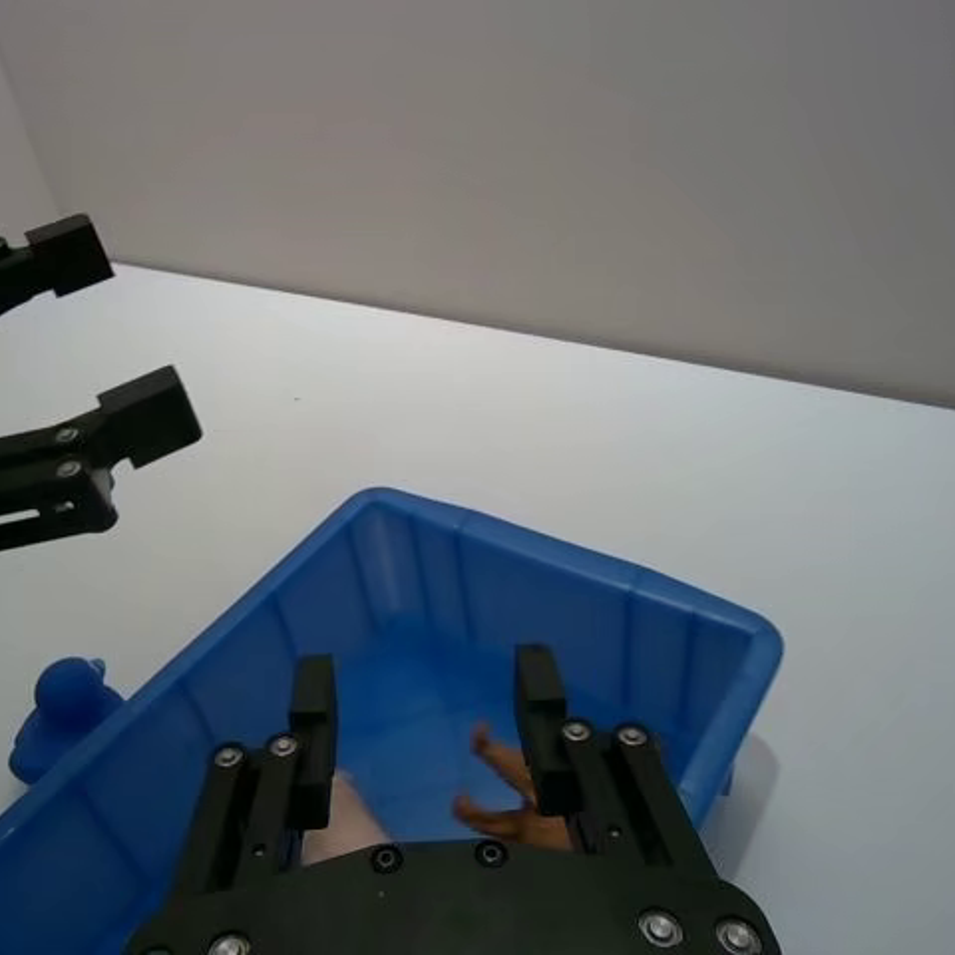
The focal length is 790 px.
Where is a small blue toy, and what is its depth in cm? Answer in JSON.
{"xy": [72, 695], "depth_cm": 32.2}
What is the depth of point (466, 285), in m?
0.60
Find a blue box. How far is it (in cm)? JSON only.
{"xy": [420, 591], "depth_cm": 36.0}
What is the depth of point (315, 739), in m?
0.15
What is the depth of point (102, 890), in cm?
27.1
